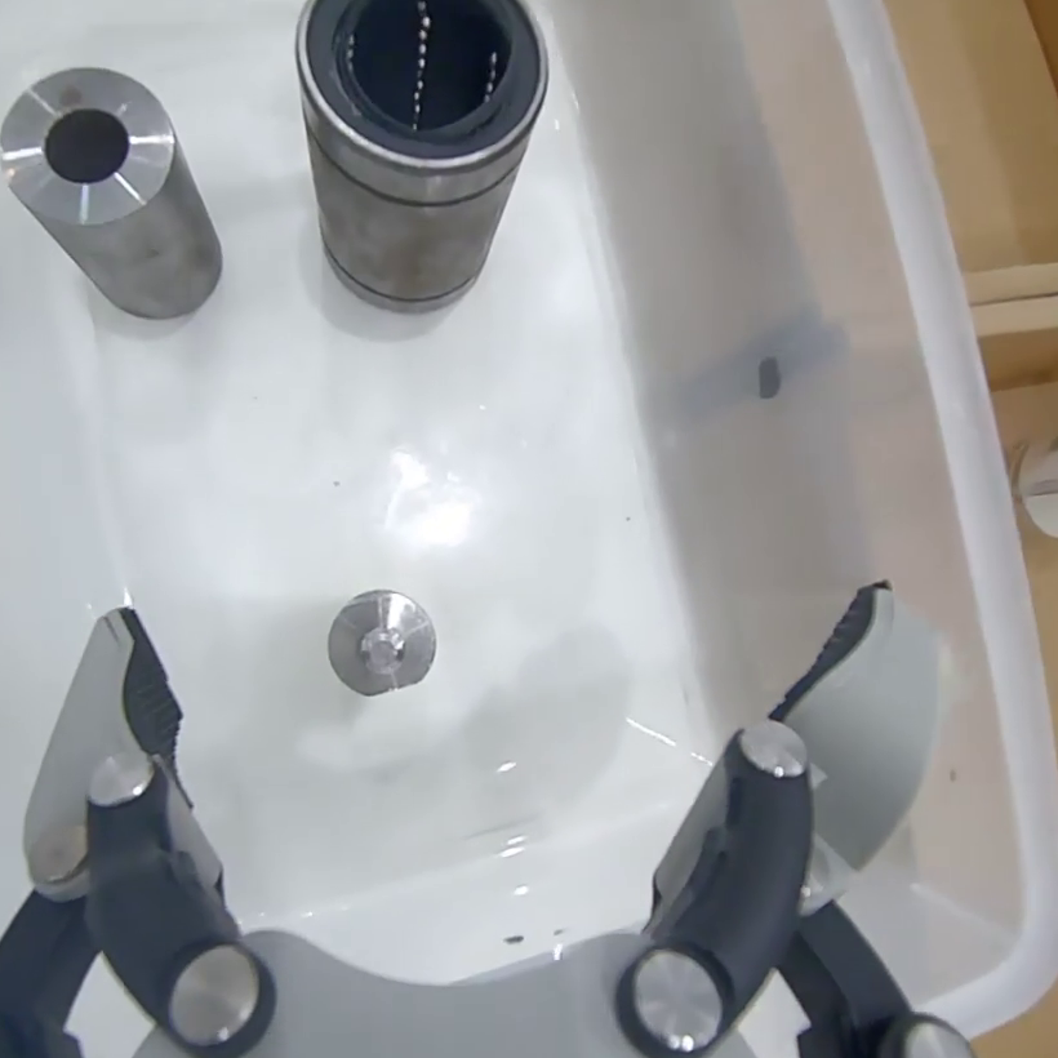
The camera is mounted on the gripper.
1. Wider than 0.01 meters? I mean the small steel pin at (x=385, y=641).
Yep.
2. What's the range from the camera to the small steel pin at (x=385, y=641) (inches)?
5.6 inches.
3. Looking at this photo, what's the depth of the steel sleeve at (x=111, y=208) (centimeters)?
13.2 centimeters.
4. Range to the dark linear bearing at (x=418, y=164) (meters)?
0.121 meters.
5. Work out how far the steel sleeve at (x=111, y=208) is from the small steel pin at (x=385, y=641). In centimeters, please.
11.3 centimeters.
